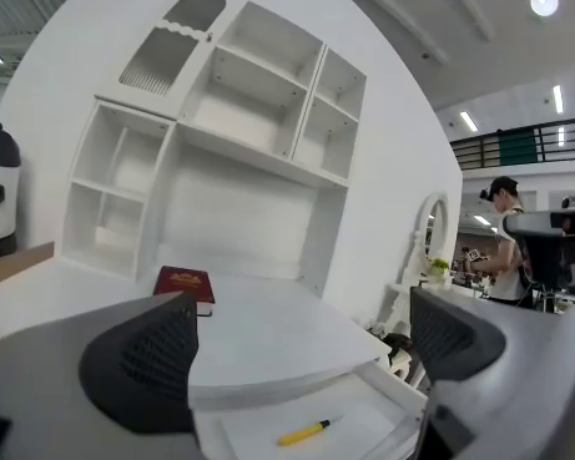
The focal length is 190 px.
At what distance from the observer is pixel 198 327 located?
42.7 centimetres

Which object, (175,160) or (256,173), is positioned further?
(256,173)

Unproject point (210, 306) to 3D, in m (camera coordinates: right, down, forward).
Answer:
(-0.203, 0.202, 0.475)

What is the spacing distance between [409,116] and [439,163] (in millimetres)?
616

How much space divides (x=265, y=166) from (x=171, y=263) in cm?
58.2

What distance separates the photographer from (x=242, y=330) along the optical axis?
0.465 m

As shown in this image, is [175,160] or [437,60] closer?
[175,160]

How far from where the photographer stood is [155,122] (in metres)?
0.458

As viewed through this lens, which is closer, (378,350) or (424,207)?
(378,350)

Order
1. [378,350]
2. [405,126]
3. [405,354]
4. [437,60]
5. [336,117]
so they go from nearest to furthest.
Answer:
[378,350]
[336,117]
[405,354]
[405,126]
[437,60]

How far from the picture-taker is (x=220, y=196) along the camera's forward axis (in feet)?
2.683

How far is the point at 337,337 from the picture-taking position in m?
0.518

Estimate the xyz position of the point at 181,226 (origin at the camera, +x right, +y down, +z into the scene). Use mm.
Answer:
(-462, -7, 775)

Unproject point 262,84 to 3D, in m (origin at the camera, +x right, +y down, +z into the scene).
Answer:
(-0.115, -0.592, 0.633)

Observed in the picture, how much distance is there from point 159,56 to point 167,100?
17.1 cm

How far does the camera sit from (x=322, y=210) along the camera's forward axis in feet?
2.988

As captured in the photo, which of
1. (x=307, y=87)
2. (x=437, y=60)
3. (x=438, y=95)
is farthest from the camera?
(x=438, y=95)

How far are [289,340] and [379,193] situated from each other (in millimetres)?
1033

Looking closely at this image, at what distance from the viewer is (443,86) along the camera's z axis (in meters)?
3.178

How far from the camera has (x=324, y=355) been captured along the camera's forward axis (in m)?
0.420

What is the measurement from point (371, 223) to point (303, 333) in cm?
85.3

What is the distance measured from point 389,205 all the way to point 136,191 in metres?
1.434

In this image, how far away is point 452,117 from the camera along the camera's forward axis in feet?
12.786
